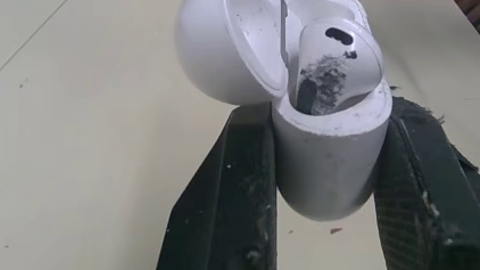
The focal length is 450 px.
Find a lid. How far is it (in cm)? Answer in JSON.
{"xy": [231, 18], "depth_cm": 6.9}
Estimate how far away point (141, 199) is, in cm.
22.9
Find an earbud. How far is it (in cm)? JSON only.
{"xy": [339, 54], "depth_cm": 7.3}
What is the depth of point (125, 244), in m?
0.208
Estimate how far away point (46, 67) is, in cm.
31.7
